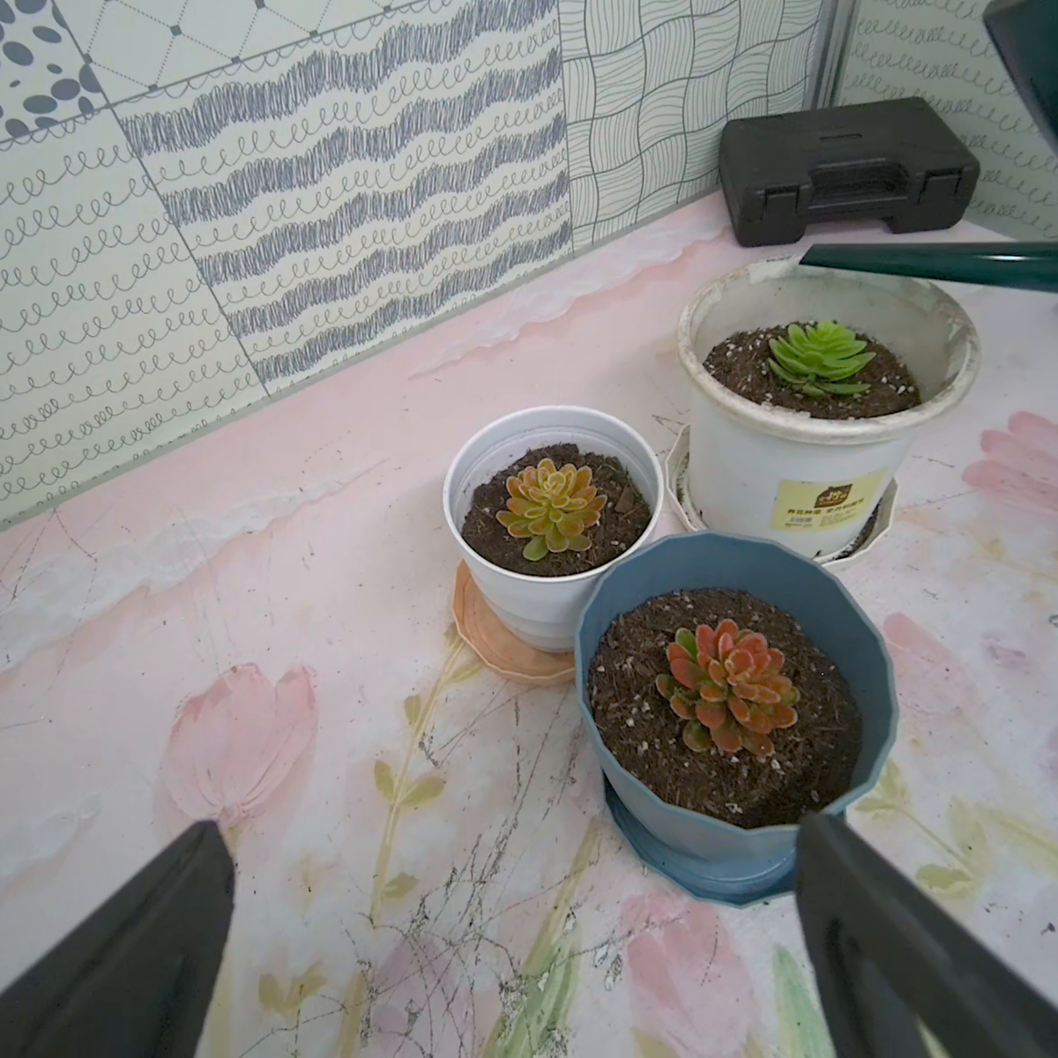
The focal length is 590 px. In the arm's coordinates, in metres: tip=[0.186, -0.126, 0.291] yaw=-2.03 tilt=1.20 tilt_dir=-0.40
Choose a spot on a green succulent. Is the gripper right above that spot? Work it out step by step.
Green succulent: pixel (821, 354)
Going straight down, the gripper lands at: (605, 1008)
Error right in the image ≈ 0.173 m
Error up in the image ≈ 0.293 m
Image right, in the arm's axes = (cos(yaw), sin(yaw)) = (cos(-2.03), sin(-2.03)) = (-0.443, -0.896)
Image up, in the arm's axes = (-sin(yaw), cos(yaw)) = (0.896, -0.443)
Move = error right × image right + error up × image up = 0.173 × (-0.443, -0.896) + 0.293 × (0.896, -0.443) = (0.186, -0.285) m
Goal = tip + move = (0.186, -0.126) + (0.186, -0.285) = (0.372, -0.411) m
Distance to move = √(0.186² + (-0.285)²) = 0.340 m
Lined up (within 0.02 m)? 0.340 ≥ 0.02, so no
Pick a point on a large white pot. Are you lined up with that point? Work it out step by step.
Large white pot: pixel (792, 475)
Going straight down, the gripper lands at: (605, 1008)
Error right in the image ≈ 0.141 m
Error up in the image ≈ 0.228 m
Image right, in the arm's axes = (cos(yaw), sin(yaw)) = (cos(-2.03), sin(-2.03)) = (-0.443, -0.896)
Image up, in the arm's axes = (-sin(yaw), cos(yaw)) = (0.896, -0.443)
Move = error right × image right + error up × image up = 0.141 × (-0.443, -0.896) + 0.228 × (0.896, -0.443) = (0.142, -0.227) m
Goal = tip + move = (0.186, -0.126) + (0.142, -0.227) = (0.328, -0.353) m
Distance to move = √(0.142² + (-0.227)²) = 0.268 m
Lined up (within 0.02 m)? 0.268 ≥ 0.02, so no
